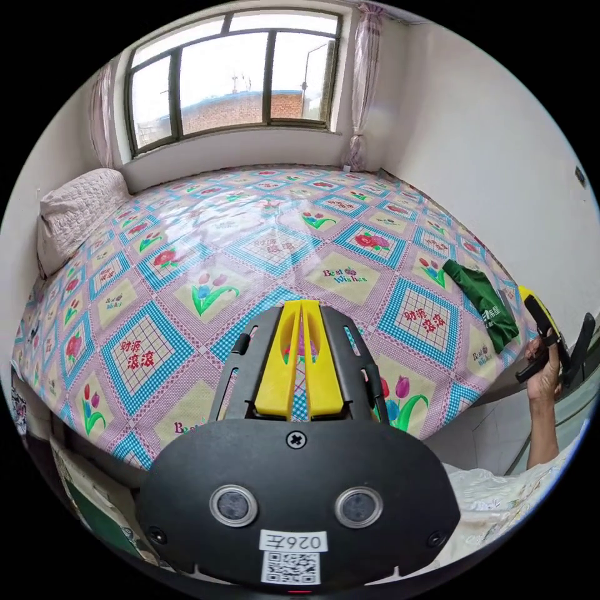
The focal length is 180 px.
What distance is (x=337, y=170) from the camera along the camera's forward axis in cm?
139.8

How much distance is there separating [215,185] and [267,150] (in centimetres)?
74.2

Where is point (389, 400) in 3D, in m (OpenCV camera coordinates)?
(0.179, 0.196, 0.305)

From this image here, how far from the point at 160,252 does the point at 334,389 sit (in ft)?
2.580

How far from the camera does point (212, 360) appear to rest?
33.4 centimetres

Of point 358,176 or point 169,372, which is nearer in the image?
point 169,372

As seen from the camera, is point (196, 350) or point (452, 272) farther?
point (452, 272)

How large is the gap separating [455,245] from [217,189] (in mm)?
1523

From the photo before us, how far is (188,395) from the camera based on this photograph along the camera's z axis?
286 mm

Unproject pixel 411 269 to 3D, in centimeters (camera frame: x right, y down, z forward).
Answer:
(39.5, -12.9, 56.0)

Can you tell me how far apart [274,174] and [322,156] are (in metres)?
0.672

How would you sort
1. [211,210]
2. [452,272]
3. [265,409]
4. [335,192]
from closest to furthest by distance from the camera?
1. [265,409]
2. [452,272]
3. [211,210]
4. [335,192]

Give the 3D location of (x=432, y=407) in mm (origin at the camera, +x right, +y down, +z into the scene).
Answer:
(298, 237, 297)

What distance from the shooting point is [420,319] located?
43.2 centimetres

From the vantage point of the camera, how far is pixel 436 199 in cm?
107.2

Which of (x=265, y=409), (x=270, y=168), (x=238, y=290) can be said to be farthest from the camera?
(x=270, y=168)

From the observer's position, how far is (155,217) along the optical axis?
0.740m

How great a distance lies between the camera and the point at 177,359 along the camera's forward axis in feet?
1.069

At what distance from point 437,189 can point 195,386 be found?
1.931 metres

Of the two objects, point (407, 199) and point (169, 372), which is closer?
point (169, 372)

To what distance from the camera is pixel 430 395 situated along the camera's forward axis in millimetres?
313

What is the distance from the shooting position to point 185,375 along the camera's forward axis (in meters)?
0.307

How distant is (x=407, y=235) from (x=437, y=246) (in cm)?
18.1
